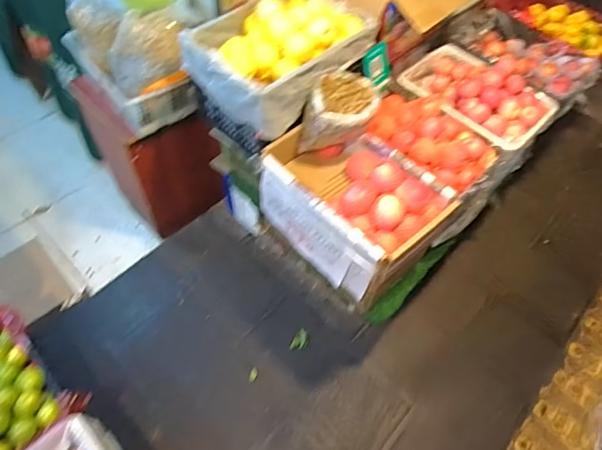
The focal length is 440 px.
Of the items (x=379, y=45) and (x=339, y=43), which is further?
(x=379, y=45)

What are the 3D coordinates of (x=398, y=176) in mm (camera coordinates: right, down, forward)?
(260, -130, 1156)

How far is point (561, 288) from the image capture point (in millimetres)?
1767

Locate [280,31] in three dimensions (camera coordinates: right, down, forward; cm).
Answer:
(-5.5, -52.4, 115.6)

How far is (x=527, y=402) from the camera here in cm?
147.9

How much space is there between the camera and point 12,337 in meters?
1.203

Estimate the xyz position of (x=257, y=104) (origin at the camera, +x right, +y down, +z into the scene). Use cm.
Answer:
(-10.5, -29.6, 105.5)

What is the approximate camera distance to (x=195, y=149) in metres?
1.563

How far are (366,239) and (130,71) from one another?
81.6cm

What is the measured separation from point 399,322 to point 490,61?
3.223 feet

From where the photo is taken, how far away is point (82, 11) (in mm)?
1228

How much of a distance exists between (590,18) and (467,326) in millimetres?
1271

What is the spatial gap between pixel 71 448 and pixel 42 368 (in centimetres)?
21.9

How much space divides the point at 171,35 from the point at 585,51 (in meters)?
1.540

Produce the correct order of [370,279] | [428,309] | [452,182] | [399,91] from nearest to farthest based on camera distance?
[370,279]
[452,182]
[399,91]
[428,309]

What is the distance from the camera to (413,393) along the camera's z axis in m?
1.481

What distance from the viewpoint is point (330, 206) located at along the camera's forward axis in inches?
43.76

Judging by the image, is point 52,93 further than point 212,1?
Yes

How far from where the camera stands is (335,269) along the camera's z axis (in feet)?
3.870

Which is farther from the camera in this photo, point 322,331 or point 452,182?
point 322,331

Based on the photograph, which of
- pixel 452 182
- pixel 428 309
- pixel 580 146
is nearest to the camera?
pixel 452 182

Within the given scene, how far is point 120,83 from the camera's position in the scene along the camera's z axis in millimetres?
1266

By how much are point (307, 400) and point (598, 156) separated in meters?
1.836
